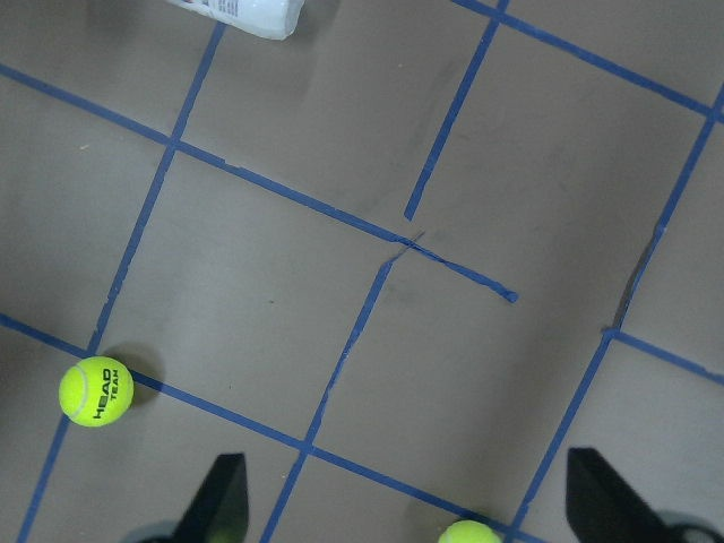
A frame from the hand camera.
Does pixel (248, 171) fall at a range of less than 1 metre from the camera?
Yes.
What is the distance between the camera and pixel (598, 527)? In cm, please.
12.5 centimetres.
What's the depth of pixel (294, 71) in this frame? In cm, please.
51.7 centimetres.
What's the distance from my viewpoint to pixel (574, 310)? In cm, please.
53.6 centimetres.
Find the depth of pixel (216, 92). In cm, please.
51.9 centimetres.
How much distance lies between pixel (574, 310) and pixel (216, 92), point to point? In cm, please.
42.1 centimetres.
